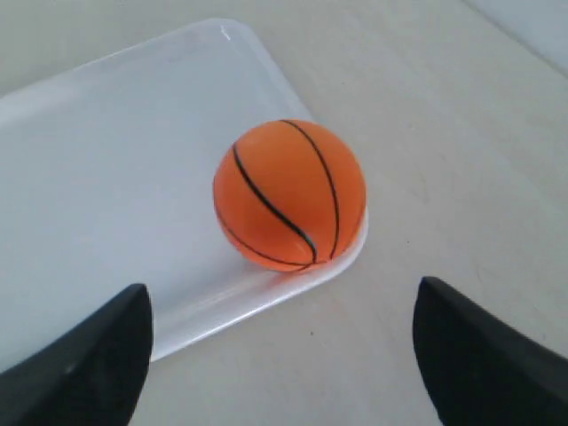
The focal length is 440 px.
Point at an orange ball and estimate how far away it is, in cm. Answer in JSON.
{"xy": [288, 184], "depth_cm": 14.6}
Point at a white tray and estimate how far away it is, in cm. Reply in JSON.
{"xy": [113, 145], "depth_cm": 24.2}
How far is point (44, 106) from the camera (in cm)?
26.5
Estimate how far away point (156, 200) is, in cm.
21.8
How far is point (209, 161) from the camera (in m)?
0.230
